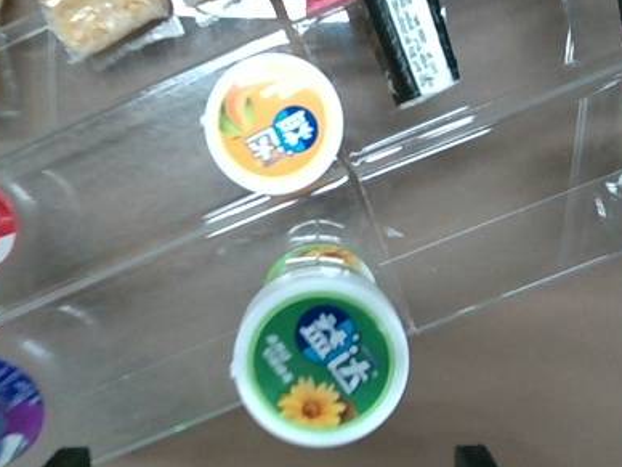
Q: camera to the spot at pixel (x=329, y=267) distance pls
Roughly is fine. Write numbers in words.
A: twenty centimetres
Q: am i right that the spot at pixel (x=507, y=445) is further from camera than the spot at pixel (x=255, y=150)
Answer yes or no.
A: yes
Q: What's the depth of the spot at pixel (x=326, y=73) in this frame? Roughly is fine. Write numbers in words.
A: forty centimetres
